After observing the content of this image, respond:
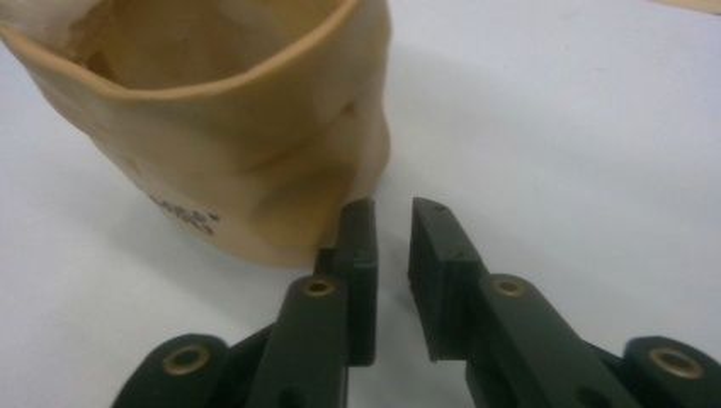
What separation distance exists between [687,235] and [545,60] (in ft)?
0.28

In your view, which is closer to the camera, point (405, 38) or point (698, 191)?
point (698, 191)

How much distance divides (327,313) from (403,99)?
11.3 centimetres

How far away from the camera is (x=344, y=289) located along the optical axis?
0.221 ft

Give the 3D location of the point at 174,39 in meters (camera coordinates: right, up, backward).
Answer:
(-0.056, 0.049, -0.110)

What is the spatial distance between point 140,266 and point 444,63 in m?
0.14

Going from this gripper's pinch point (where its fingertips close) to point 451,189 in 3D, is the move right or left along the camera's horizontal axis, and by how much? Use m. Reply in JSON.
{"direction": "right", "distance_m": 0.024}

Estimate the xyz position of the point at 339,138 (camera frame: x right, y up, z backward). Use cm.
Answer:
(-0.4, 1.4, -8.0)

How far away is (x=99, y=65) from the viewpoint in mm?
93

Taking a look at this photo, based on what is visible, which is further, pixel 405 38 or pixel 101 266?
pixel 405 38

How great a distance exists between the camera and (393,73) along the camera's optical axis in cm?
16.1

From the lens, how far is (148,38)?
10.4 centimetres

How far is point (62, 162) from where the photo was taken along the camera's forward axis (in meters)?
0.15

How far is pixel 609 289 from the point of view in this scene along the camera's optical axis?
11.0cm

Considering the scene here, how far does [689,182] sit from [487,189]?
0.224 ft

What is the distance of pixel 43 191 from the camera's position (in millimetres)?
143

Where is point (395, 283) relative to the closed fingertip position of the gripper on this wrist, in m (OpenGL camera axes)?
(0.002, -0.018, -0.002)

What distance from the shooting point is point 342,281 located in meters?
0.07

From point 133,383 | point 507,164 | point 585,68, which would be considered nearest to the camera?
point 133,383

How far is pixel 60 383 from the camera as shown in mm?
108

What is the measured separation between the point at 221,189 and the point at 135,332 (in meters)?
0.07

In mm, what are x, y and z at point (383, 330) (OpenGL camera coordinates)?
(7, -37, -109)

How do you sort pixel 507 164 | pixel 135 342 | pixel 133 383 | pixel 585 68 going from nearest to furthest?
pixel 133 383, pixel 135 342, pixel 507 164, pixel 585 68

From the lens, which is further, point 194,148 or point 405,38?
point 405,38

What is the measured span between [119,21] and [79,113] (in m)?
0.05

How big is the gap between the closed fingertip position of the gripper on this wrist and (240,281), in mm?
52

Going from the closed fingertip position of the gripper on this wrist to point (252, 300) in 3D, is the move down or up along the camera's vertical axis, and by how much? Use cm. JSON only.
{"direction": "down", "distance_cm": 2.4}
